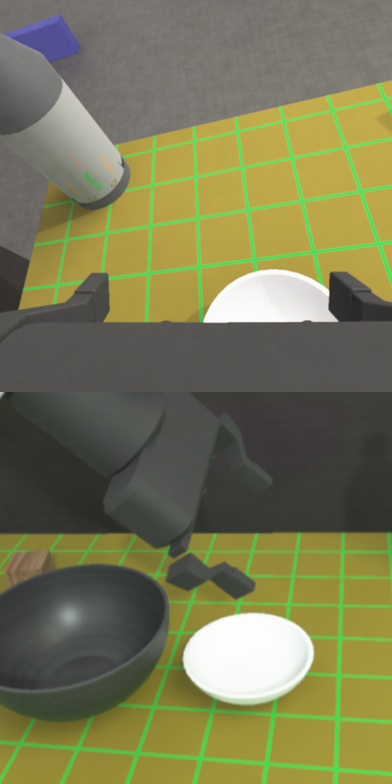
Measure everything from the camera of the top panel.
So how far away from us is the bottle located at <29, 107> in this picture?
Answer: 237 millimetres
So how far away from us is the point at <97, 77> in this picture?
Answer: 2046 millimetres
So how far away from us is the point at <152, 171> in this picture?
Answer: 352 millimetres
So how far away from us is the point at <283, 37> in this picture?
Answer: 1741 millimetres
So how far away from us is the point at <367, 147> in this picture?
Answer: 296 millimetres
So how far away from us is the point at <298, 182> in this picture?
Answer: 297 millimetres
